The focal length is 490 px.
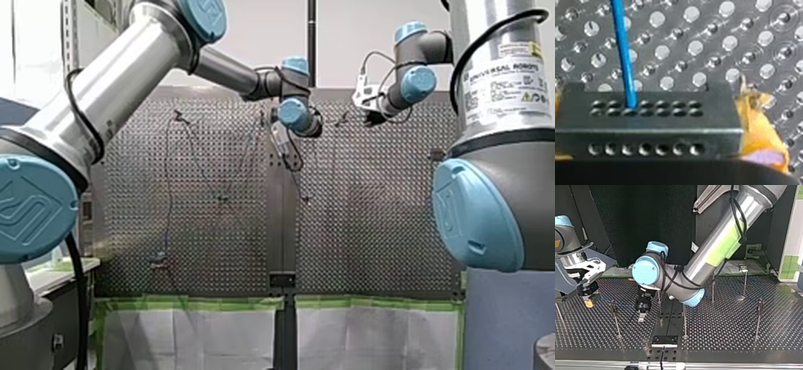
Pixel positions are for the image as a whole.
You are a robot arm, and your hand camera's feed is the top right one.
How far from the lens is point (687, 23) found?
0.292 meters

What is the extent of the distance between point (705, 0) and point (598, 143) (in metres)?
0.190

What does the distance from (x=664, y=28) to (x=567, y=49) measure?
0.202 feet

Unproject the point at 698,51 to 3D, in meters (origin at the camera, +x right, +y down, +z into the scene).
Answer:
(0.012, -0.024, 0.300)

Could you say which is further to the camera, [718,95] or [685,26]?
[685,26]

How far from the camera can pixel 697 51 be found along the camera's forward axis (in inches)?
11.81

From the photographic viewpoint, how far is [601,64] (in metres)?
0.306

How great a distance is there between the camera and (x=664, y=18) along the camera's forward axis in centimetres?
29.3

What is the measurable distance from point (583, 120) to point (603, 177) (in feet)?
0.097

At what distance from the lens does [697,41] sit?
298 millimetres

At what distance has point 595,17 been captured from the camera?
29.3cm

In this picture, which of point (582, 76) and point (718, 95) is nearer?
point (718, 95)

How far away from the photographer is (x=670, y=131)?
11.0 centimetres

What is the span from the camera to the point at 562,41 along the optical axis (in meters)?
0.300

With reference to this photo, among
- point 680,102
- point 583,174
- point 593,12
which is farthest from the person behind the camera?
point 593,12

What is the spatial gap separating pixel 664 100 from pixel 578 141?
0.024 m

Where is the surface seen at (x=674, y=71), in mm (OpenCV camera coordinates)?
(-3, -13, 304)
